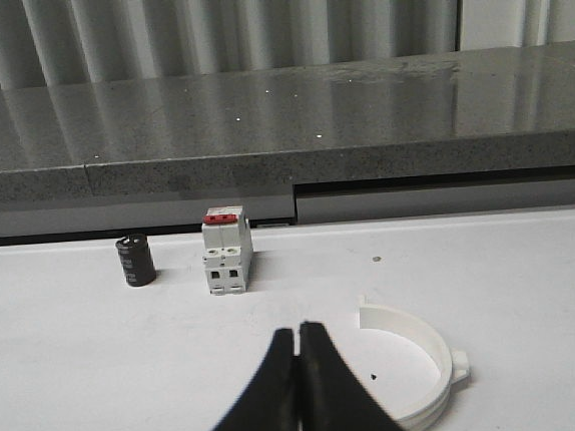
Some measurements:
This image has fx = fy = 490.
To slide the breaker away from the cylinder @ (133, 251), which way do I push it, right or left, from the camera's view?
right

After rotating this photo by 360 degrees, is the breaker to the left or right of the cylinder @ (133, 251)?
right

